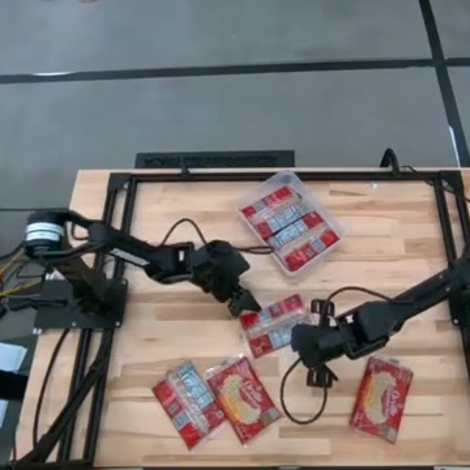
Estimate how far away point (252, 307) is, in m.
0.978
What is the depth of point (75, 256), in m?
0.697
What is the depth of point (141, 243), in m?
0.798
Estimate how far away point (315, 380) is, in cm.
83.5
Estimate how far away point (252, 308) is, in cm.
98.0
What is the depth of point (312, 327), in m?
0.840
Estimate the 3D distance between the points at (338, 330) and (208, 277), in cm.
32.0
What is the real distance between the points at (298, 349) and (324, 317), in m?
0.106
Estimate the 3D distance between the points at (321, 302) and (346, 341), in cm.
15.7
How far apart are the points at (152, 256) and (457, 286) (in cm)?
55.6
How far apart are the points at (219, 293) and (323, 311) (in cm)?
23.8
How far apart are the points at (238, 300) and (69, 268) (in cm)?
33.6
